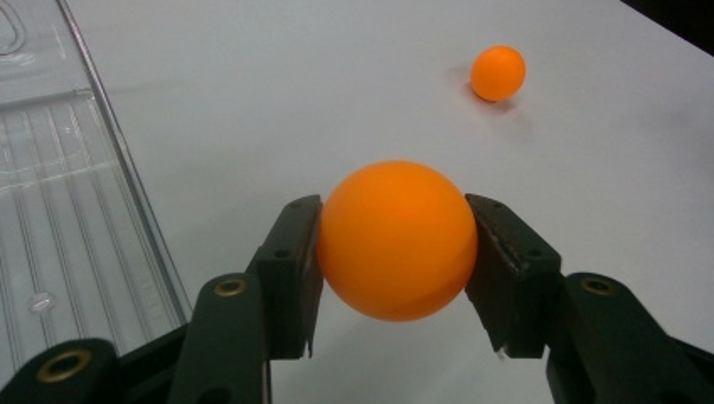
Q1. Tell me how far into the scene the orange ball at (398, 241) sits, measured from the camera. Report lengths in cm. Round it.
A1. 7

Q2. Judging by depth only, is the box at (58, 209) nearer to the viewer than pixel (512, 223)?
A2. no

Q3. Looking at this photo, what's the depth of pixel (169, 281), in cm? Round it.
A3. 16

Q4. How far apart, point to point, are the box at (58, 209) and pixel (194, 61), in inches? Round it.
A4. 5

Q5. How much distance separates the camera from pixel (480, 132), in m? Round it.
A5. 0.26

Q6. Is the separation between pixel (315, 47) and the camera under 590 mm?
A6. yes

